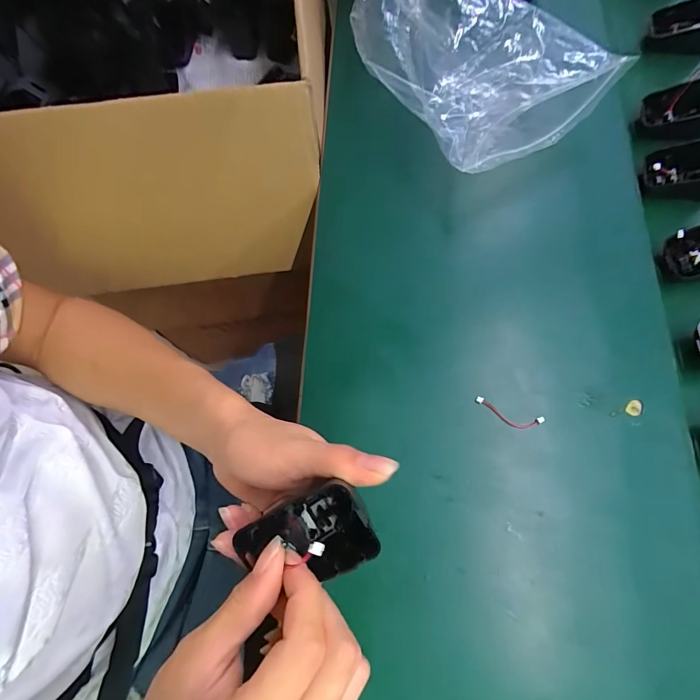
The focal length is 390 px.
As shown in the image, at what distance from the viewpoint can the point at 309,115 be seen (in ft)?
1.136

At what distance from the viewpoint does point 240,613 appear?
0.168 meters

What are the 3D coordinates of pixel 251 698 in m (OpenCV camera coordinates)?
(-0.037, 0.133, 0.137)

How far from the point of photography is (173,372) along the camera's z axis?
285 millimetres

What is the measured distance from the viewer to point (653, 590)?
9.72 inches

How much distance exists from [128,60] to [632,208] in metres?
0.586

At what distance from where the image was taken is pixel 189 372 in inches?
11.15

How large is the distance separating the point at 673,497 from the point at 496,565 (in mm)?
141

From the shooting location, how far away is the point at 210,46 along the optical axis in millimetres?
561

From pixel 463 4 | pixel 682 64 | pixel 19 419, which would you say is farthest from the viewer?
pixel 682 64

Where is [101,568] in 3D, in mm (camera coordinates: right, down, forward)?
(-191, 171, 293)

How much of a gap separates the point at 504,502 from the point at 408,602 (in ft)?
0.320

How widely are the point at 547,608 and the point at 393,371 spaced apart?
0.649 feet

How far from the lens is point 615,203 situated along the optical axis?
1.271ft

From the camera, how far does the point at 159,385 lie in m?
0.277

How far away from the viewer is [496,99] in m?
0.386

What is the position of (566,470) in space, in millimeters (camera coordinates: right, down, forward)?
(161, 91, 275)

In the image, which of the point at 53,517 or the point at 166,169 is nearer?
the point at 53,517

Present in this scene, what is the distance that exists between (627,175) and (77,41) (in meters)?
0.611

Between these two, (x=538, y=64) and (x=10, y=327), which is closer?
(x=10, y=327)

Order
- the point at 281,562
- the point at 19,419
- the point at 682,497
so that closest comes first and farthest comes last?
the point at 281,562, the point at 682,497, the point at 19,419

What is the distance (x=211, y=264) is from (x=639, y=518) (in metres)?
0.457

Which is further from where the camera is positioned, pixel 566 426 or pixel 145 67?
pixel 145 67
